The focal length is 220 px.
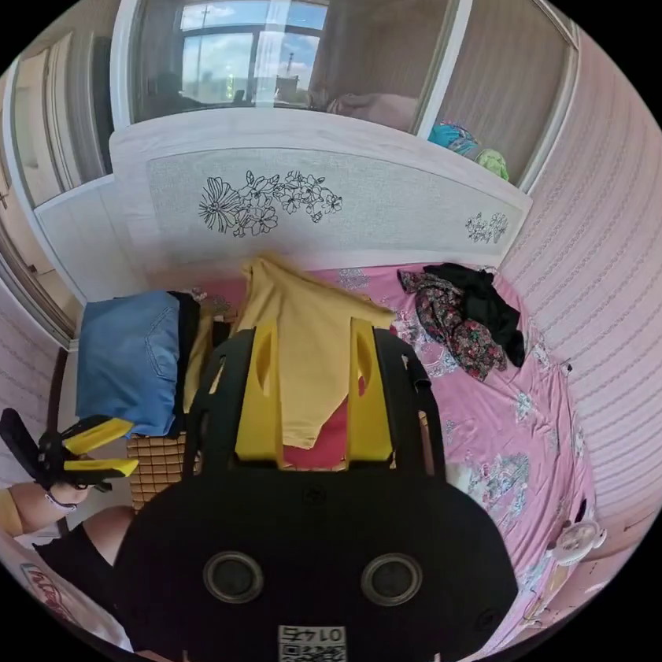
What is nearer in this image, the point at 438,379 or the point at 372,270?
the point at 438,379

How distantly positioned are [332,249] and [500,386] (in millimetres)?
819

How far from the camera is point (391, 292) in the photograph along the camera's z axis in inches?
32.24

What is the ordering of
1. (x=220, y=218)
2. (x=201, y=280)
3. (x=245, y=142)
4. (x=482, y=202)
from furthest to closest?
(x=482, y=202) → (x=201, y=280) → (x=220, y=218) → (x=245, y=142)

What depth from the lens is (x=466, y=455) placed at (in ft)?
1.77

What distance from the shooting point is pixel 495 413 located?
0.64 m

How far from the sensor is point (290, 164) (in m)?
0.46

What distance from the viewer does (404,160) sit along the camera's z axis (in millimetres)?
542

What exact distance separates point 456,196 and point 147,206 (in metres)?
1.04

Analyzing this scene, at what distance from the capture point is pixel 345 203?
603 mm

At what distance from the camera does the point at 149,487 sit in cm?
32.4

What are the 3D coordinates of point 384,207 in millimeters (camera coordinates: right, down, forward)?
(184, -408, 655)

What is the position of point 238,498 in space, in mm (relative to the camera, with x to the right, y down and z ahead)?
(-22, 42, 42)

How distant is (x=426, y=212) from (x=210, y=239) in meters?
0.75

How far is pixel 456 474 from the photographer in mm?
505

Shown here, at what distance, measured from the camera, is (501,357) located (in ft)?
2.44

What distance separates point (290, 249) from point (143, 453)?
712mm

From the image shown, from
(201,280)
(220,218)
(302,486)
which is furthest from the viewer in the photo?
(201,280)

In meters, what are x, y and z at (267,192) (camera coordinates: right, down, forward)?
(-0.164, -0.363, 0.494)

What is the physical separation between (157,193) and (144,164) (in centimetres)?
8.4

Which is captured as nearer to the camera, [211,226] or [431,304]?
[211,226]

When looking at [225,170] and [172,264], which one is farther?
[172,264]

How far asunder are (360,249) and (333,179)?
277 mm
